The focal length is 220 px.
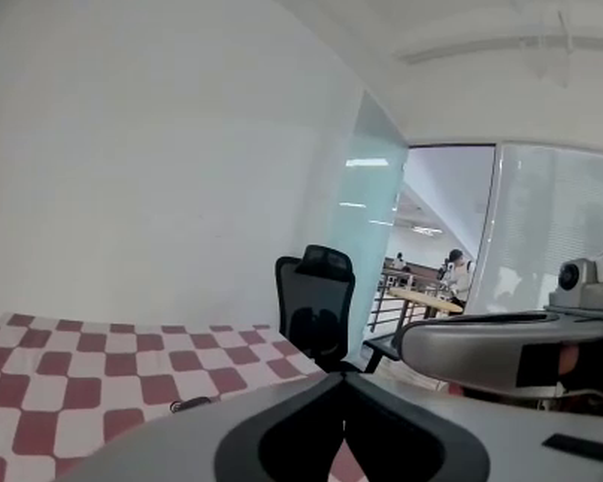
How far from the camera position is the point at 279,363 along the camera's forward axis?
0.533 metres

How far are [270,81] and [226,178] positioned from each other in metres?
0.644

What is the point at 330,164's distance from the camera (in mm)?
1609

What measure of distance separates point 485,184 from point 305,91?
1950 mm

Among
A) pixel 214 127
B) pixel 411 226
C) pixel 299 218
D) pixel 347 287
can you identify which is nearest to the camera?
pixel 214 127

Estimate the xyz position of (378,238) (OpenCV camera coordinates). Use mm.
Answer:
(712, -35, 2019)

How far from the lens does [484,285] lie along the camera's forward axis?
1395 millimetres

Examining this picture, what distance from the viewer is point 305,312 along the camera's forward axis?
1.211 metres

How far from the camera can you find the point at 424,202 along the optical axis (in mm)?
2657

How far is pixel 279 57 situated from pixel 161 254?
130.1 cm

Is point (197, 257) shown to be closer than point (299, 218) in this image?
Yes

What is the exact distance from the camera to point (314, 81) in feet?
4.576

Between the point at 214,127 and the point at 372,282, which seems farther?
the point at 372,282

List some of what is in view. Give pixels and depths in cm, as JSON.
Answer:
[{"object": "black office chair", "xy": [315, 305], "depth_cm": 124.7}]

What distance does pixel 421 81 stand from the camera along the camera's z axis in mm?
2009

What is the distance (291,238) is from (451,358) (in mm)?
1439

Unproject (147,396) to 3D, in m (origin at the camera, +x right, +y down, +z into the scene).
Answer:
(-0.280, 0.257, 0.310)

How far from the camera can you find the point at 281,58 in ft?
4.011
